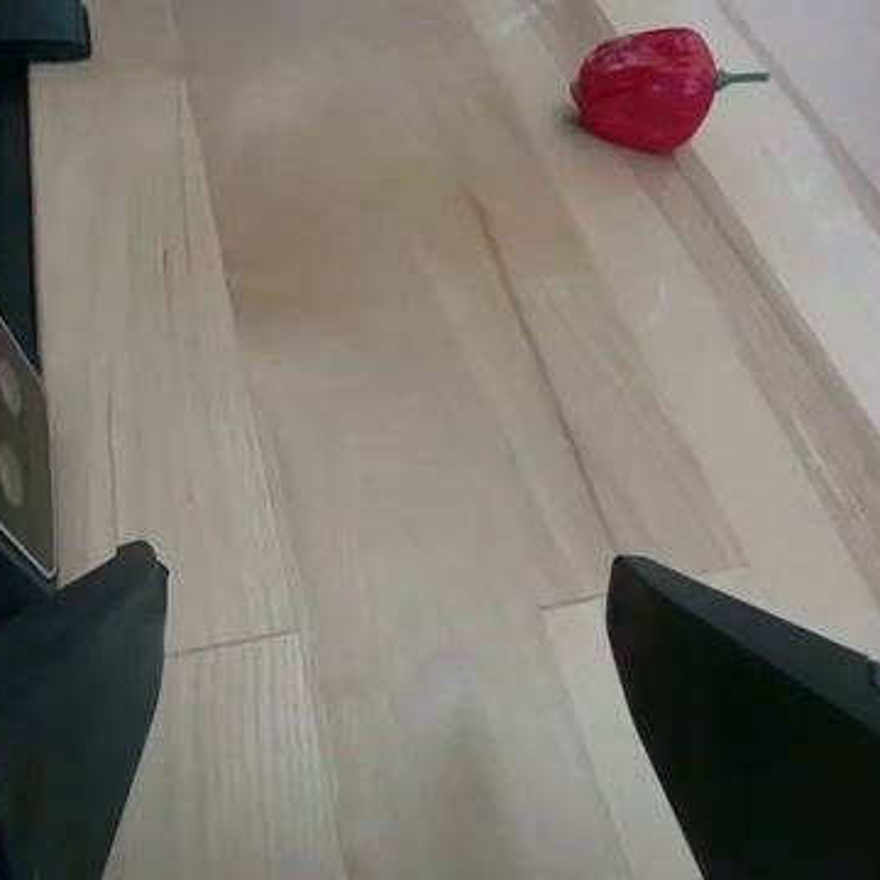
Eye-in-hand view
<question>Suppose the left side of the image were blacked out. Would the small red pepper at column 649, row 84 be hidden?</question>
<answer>no</answer>
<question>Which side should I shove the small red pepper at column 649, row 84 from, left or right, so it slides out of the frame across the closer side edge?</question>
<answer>left</answer>
